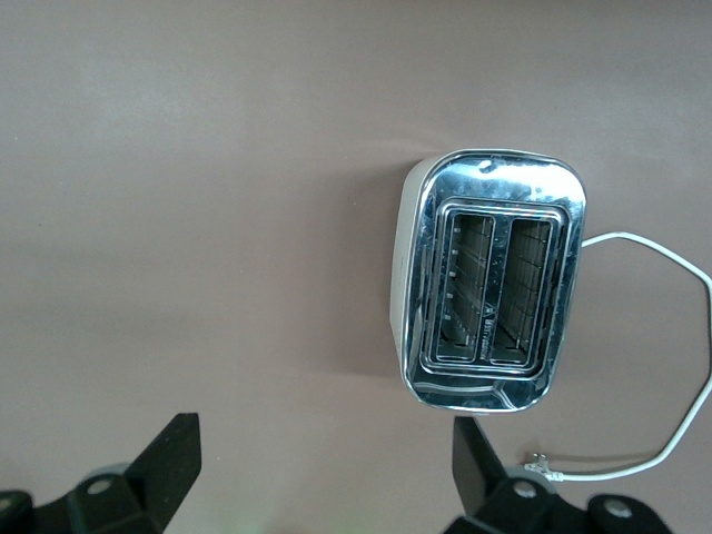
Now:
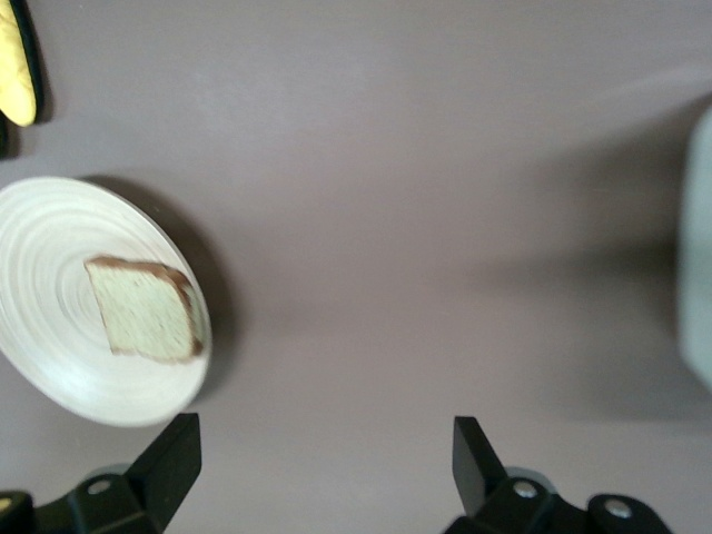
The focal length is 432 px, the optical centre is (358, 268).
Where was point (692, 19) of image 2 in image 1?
[412, 118]
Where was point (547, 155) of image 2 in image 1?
[325, 174]
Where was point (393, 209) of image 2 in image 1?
[217, 186]
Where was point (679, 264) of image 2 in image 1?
[394, 265]
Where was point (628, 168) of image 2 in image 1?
[371, 196]
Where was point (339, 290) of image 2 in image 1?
[163, 239]
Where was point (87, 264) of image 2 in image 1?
out of view
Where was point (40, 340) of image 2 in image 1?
out of view
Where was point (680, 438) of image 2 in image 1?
[384, 392]
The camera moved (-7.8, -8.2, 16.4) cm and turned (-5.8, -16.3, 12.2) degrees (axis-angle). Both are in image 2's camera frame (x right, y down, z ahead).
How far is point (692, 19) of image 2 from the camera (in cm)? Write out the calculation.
Same point in image 1: (412, 118)
Lens distortion: small
With the camera's turn undone = (412, 118) rotated by (5.8, 16.3, -12.2) degrees = (506, 31)
Parallax in x = 506 - 692 = -186 px
Pixels from centre = 506 - 358 = 148 px
Depth = (focal length · move right - pixels from centre · move ahead) / parallax = (432 · (-7.8) - 148 · 16.4) / (-186) = (-3369.6 - 2427.2) / (-186) = -5796.8 / (-186) = 31.2 cm
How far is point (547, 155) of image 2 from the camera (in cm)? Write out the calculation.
Same point in image 1: (325, 174)
Lens distortion: small
With the camera's turn undone = (325, 174) rotated by (5.8, 16.3, -12.2) degrees = (424, 122)
Parallax in x = 424 - 547 = -123 px
Pixels from centre = 424 - 358 = 66 px
Depth = (focal length · move right - pixels from centre · move ahead) / parallax = (432 · (-7.8) - 66 · 16.4) / (-123) = (-3369.6 - 1082.4) / (-123) = -4452 / (-123) = 36.2 cm
